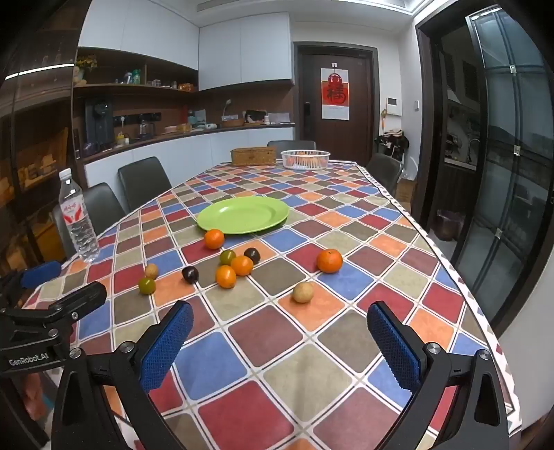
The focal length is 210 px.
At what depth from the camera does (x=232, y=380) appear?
17.8cm

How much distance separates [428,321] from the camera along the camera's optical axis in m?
0.224

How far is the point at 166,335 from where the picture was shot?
0.076 metres

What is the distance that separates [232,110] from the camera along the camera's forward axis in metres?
2.158

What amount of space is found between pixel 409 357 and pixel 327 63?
9.500ft

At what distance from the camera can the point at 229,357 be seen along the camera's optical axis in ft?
0.668

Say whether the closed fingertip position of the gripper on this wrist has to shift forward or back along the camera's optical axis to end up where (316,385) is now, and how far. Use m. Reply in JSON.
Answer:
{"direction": "forward", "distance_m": 0.044}

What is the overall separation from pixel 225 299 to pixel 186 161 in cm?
177.5

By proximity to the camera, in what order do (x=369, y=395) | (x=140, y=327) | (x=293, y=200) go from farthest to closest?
1. (x=293, y=200)
2. (x=140, y=327)
3. (x=369, y=395)

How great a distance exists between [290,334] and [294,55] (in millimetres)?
2521

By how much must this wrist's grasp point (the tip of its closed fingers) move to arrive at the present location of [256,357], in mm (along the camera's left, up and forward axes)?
(27, -92, 77)

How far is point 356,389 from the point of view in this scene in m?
0.164

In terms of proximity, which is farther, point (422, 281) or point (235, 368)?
point (422, 281)

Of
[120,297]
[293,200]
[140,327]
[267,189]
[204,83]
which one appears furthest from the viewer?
[204,83]

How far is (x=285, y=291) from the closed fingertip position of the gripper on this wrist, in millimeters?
171

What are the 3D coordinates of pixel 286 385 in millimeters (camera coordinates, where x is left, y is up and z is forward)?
(-5, -145, 175)

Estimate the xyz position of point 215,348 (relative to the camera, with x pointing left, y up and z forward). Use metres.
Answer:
(0.075, -0.126, 0.214)

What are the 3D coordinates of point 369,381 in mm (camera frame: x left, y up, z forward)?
(-92, -147, 169)

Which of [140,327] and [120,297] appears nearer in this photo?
[140,327]

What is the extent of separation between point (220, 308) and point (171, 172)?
1595 mm

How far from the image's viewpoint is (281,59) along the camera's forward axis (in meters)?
1.587

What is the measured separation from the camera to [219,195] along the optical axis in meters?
0.701

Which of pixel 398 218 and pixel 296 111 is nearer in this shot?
pixel 398 218

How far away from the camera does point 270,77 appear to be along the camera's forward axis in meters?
1.706

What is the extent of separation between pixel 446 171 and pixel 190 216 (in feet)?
7.424

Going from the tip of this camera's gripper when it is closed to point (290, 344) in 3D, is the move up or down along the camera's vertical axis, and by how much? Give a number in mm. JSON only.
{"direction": "down", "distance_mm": 83}
